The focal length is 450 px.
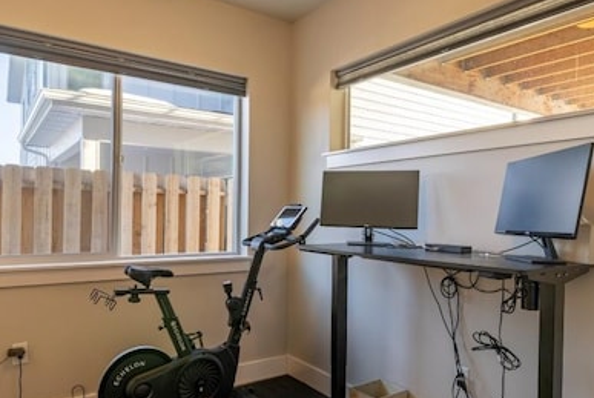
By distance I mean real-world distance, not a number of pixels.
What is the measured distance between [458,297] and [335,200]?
0.89 m

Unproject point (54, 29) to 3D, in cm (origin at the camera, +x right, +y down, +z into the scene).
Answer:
(-138, -95, 265)

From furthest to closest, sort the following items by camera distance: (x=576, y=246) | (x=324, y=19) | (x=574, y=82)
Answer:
(x=324, y=19)
(x=574, y=82)
(x=576, y=246)

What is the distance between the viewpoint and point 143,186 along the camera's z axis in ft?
9.83

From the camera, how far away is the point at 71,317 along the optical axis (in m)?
2.62

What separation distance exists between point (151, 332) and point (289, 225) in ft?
3.92

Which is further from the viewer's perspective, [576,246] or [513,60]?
[513,60]

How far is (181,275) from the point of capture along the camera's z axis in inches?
119

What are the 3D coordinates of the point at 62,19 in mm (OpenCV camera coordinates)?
(-1349, -1019, 2683)

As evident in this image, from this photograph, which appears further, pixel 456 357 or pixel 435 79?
pixel 435 79

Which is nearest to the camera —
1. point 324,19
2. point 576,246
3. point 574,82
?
point 576,246

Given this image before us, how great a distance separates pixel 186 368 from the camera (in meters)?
2.32

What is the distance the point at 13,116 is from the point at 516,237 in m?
2.75

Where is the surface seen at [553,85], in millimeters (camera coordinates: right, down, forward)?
(1155, -502, 2086)

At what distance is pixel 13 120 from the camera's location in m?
2.61

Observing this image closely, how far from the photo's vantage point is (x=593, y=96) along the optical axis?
1935 millimetres

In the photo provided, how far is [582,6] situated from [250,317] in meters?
2.65

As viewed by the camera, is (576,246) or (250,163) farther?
(250,163)

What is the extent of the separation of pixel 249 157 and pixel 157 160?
25.9 inches

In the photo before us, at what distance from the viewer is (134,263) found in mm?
2896

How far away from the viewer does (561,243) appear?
5.80 feet

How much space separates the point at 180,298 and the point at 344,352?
1.20m

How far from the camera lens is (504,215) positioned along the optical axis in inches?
75.3
